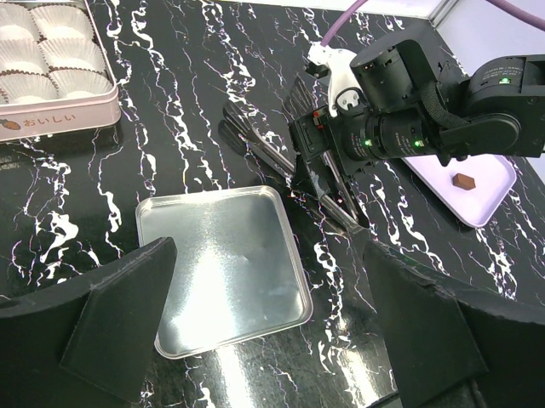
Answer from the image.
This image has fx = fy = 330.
the pink tin box near (97, 110) L/R = left
estimated depth of the pink tin box near (97, 110) (cm) = 40.6
